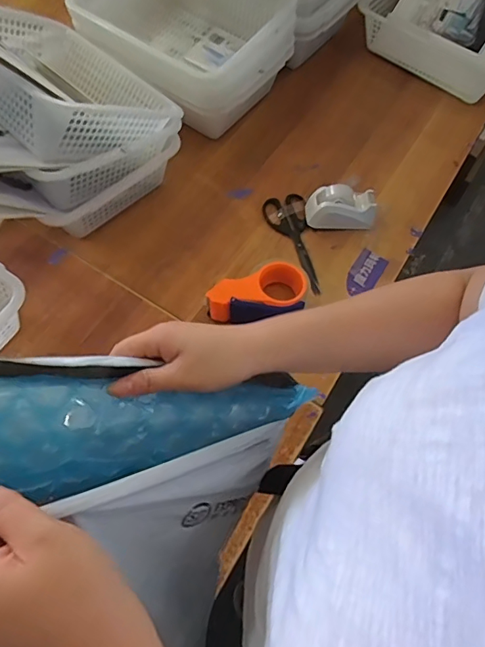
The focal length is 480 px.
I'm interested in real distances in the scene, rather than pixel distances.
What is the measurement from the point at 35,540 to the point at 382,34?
1090 millimetres

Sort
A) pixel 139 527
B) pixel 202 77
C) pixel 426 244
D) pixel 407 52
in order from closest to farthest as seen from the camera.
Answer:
pixel 139 527 → pixel 202 77 → pixel 407 52 → pixel 426 244

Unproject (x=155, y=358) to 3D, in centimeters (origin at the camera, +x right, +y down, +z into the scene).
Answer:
(-6.8, 2.7, 38.4)

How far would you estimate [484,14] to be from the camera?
95.6cm

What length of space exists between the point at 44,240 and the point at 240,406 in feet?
1.802

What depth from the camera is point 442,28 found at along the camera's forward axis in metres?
0.972

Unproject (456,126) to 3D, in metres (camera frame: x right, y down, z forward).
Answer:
(0.443, -0.409, 0.957)

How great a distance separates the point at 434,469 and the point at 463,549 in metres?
0.037

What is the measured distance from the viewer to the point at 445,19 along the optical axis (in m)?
0.957

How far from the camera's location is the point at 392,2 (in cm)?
104.4

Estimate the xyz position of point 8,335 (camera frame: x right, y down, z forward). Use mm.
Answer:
(-346, 15, 729)

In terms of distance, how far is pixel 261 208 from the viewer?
2.848 feet

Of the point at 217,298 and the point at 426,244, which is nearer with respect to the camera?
the point at 217,298

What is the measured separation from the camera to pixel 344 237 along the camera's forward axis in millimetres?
835

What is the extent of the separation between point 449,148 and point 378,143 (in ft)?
0.457

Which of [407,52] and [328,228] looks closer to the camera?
[328,228]

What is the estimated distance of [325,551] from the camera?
0.840 ft

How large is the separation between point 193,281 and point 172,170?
9.17 inches

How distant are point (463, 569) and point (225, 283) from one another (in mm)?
565

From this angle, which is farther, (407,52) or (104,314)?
(407,52)

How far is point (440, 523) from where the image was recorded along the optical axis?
0.700 ft

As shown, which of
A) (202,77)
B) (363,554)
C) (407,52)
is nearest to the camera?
(363,554)

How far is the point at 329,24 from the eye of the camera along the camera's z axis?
945mm
